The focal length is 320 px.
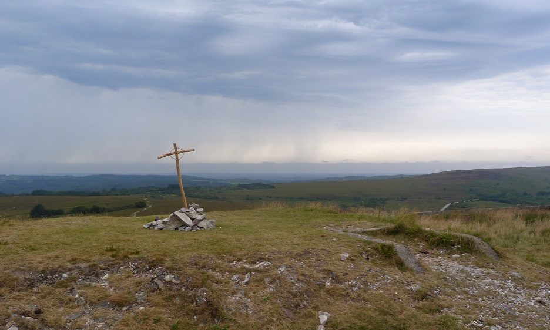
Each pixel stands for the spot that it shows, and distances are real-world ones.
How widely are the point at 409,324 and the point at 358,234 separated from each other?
546 centimetres

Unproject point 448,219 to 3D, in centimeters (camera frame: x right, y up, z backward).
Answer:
(972, -309, -1778)

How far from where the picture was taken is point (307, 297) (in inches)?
286

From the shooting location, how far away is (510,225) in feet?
49.7

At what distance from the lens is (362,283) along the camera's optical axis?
7.95 meters

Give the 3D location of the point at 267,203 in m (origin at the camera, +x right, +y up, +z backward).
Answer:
(-0.57, -2.75, -22.62)

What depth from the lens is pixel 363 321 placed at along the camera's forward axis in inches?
259

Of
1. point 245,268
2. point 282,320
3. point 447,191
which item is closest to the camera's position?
point 282,320

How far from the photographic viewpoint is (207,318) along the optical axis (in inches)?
254

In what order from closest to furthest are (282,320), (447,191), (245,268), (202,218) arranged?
(282,320), (245,268), (202,218), (447,191)

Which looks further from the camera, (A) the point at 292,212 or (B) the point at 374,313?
(A) the point at 292,212

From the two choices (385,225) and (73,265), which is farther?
(385,225)

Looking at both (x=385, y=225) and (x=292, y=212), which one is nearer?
(x=385, y=225)

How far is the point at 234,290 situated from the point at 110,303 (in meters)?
2.57

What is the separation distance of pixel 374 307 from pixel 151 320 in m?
4.70

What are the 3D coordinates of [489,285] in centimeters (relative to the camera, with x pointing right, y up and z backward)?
(554, -310, -817)

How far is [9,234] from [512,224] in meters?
20.4

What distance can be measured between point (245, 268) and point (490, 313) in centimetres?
556

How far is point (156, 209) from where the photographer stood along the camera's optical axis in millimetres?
43344

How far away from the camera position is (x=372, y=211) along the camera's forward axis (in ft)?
61.1

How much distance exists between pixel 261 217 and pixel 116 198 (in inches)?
2167

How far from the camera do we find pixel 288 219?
15.5 meters

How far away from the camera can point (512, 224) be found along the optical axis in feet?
49.9
